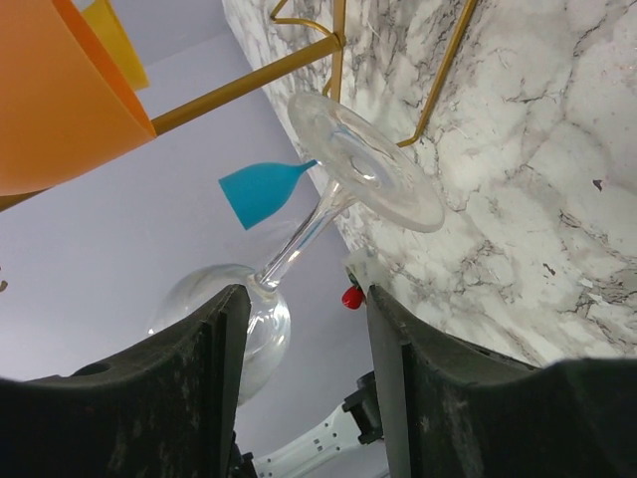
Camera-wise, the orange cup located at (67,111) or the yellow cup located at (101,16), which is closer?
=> The orange cup sits closer.
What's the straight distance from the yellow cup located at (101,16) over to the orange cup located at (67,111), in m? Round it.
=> It comes to 0.20 meters.
